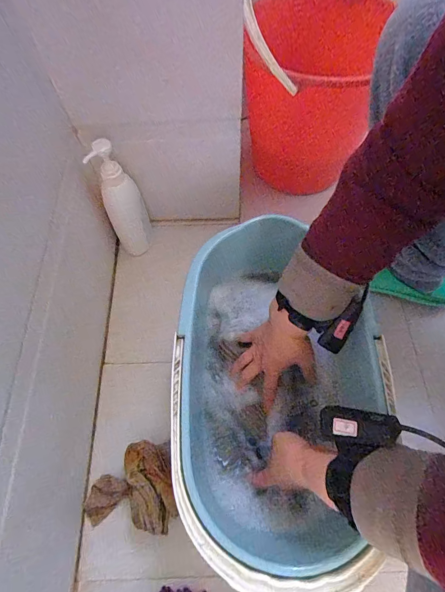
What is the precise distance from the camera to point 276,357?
0.459 metres

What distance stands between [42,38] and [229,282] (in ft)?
1.230

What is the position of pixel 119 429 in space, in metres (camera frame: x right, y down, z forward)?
(-0.166, 0.213, 0.528)

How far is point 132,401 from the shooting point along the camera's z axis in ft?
1.812

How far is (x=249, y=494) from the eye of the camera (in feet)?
1.428

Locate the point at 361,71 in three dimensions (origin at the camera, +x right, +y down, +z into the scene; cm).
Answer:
(34.7, -56.0, 83.6)

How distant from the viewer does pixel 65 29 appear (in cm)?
31.5

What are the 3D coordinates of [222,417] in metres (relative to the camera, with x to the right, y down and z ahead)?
(-0.001, 0.178, 0.487)

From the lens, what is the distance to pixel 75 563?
17.80 inches

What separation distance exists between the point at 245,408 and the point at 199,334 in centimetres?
13.4

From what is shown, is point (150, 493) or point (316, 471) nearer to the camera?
point (316, 471)

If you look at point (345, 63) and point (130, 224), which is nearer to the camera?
point (130, 224)

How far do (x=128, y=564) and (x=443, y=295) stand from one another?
65.4 cm

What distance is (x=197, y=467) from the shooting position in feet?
1.490

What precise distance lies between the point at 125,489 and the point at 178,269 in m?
0.403

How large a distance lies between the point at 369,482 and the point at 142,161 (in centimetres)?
55.1

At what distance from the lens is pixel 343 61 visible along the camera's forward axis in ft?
2.622

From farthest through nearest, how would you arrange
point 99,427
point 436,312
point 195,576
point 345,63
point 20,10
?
point 345,63 > point 436,312 > point 99,427 > point 195,576 > point 20,10

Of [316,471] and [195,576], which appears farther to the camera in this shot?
[195,576]

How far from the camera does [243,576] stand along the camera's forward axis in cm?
31.0

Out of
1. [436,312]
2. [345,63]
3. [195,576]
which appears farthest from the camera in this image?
[345,63]

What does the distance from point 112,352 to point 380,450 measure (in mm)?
451

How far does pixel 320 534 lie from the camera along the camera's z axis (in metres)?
0.393
